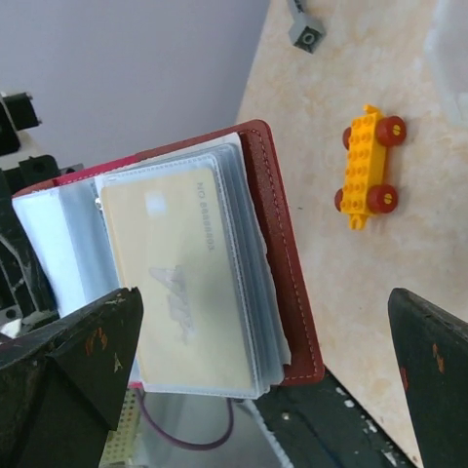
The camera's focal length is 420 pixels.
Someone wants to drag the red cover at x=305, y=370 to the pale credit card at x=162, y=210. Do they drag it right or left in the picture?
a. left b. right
a. left
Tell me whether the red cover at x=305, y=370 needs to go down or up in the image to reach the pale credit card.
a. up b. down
a. up
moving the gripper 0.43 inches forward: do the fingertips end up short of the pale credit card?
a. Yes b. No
a. Yes
